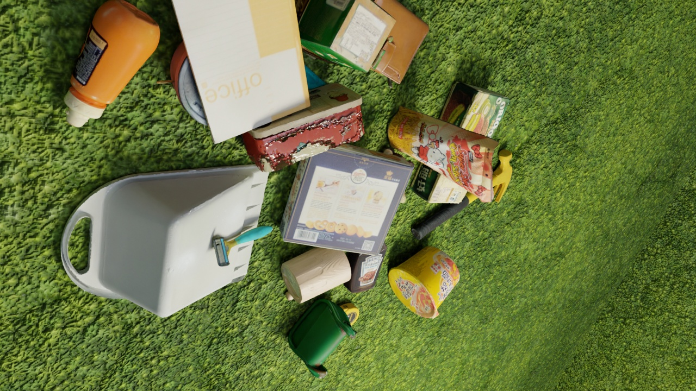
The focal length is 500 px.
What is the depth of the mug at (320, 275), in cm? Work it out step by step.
Opposite edges: (286, 294), (349, 263)
True span ≈ 13.2 cm
Span in the image = √((349 - 286)² + (294 - 263)²) = 70 px
Distance from the camera = focal length × true span / span in the image = 500 × 13.2 / 70 = 94.3 cm
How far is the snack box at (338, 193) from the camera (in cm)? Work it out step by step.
Opposite edges: (291, 187), (396, 211)
True span ≈ 18.2 cm
Span in the image = √((396 - 291)² + (211 - 187)²) = 108 px
Distance from the camera = focal length × true span / span in the image = 500 × 18.2 / 108 = 84.3 cm
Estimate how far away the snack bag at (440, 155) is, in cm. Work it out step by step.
Opposite edges: (387, 127), (493, 192)
True span ≈ 21.4 cm
Span in the image = √((493 - 387)² + (192 - 127)²) = 124 px
Distance from the camera = focal length × true span / span in the image = 500 × 21.4 / 124 = 86.3 cm
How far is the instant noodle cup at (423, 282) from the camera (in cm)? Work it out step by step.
Opposite edges: (403, 303), (449, 257)
True span ≈ 14.9 cm
Span in the image = √((449 - 403)² + (303 - 257)²) = 65 px
Distance from the camera = focal length × true span / span in the image = 500 × 14.9 / 65 = 114.6 cm
